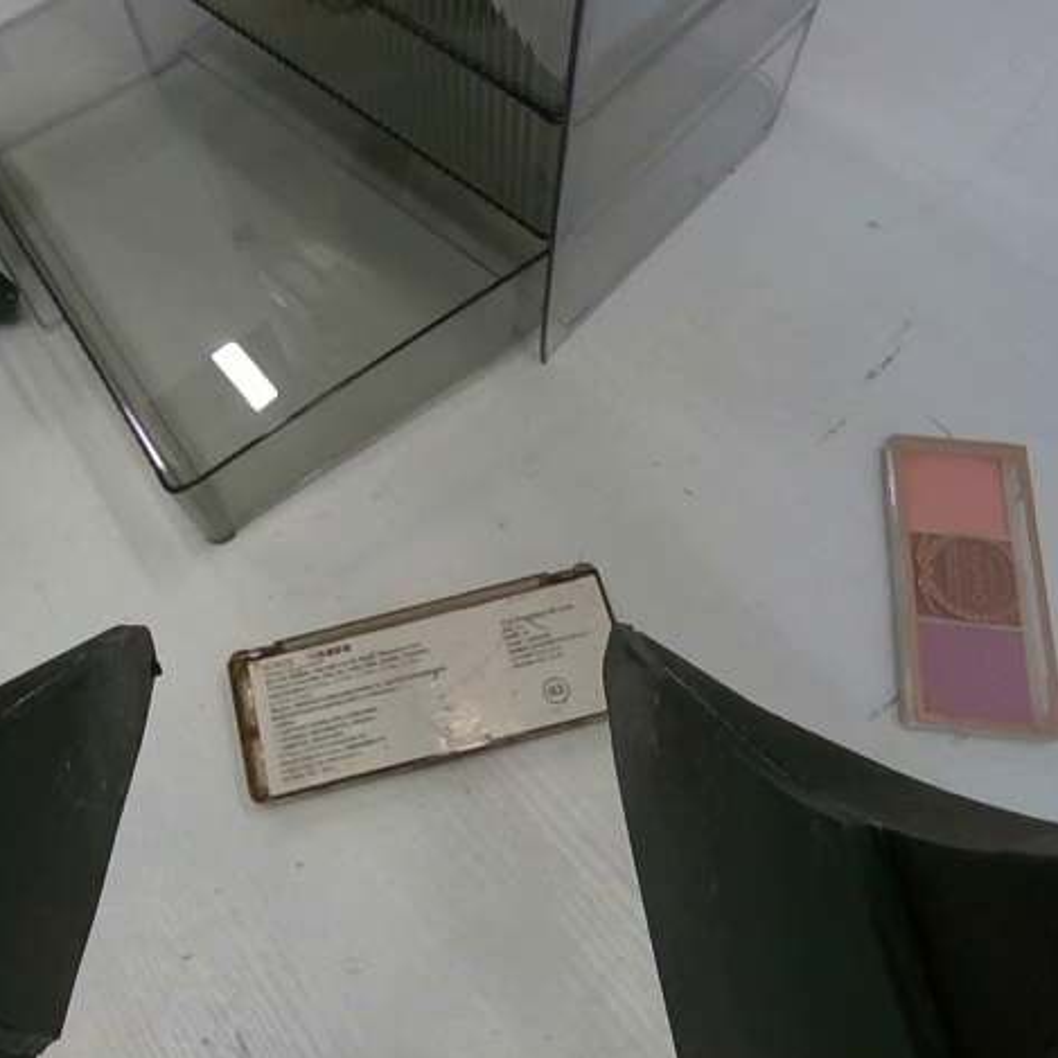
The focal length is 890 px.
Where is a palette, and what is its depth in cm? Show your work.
Location: (971, 607)
Edges: (893, 593), (1044, 582)
Apparent span = √((1044 - 893)² + (593 - 582)²) = 151 px
Actual span ≈ 4.9 cm
Distance = focal length · actual span / apparent span = 890 · 4.9 / 151 = 28.9 cm
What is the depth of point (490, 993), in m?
0.26
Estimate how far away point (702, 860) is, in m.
0.10
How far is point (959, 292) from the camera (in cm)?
34.7
